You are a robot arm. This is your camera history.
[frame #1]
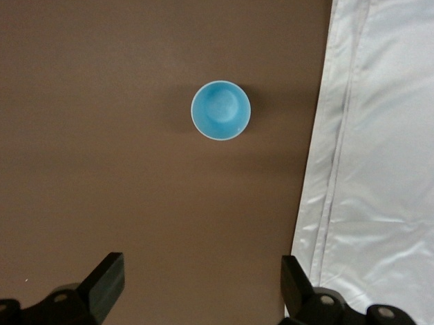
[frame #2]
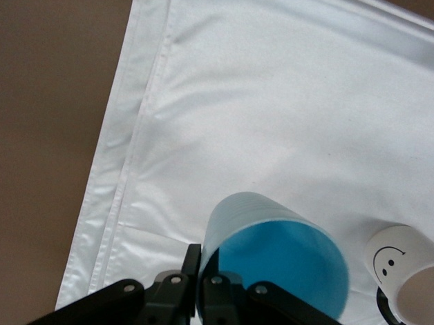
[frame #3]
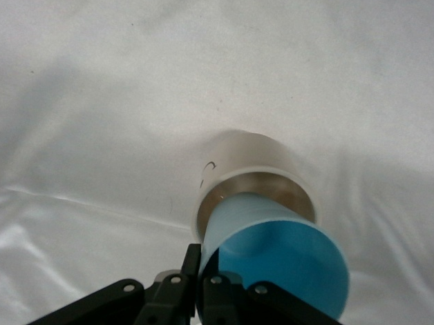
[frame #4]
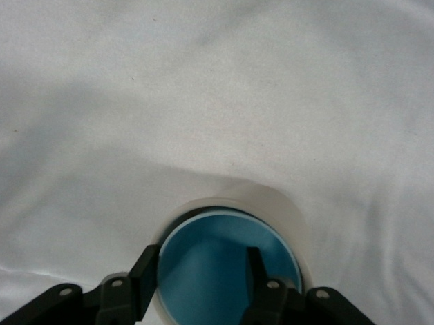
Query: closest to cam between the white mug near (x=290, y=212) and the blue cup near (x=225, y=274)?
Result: The blue cup
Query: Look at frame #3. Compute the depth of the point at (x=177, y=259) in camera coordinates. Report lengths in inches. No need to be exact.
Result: 12 in
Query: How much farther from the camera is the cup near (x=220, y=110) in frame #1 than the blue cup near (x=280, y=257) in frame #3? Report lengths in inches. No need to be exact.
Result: 9 in
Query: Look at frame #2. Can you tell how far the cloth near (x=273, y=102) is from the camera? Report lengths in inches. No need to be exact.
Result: 13 in
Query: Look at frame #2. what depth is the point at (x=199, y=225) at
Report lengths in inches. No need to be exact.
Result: 15 in
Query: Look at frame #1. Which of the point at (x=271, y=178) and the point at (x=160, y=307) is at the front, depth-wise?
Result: The point at (x=271, y=178)
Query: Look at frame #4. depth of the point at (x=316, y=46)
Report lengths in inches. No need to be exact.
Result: 8 in
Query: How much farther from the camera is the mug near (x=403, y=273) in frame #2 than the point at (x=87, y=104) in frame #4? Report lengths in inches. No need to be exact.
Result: 4 in
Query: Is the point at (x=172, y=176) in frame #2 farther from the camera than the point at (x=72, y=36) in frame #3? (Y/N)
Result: Y
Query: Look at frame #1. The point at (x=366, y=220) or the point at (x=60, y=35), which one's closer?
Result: The point at (x=60, y=35)
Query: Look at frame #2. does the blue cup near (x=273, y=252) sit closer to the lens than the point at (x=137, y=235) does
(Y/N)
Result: Y
